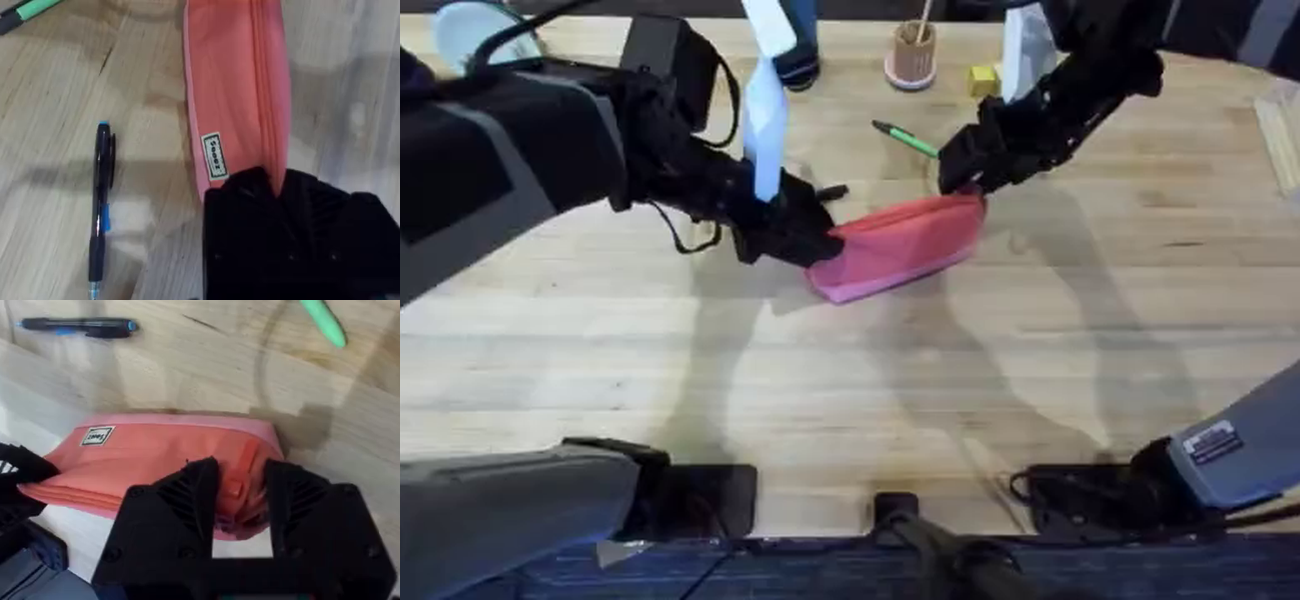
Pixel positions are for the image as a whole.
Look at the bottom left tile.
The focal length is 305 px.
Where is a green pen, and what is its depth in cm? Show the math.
Position in the image: (323, 320)
Endpoints: (317, 326), (334, 314)
Span in pixels = √((334 - 317)² + (326 - 314)²) = 21 px
Actual span ≈ 1.2 cm
Distance = focal length × actual span / span in pixels = 305 × 1.2 / 21 = 17.4 cm
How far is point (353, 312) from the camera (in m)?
0.190
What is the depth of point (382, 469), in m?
0.225
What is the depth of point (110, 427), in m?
0.268
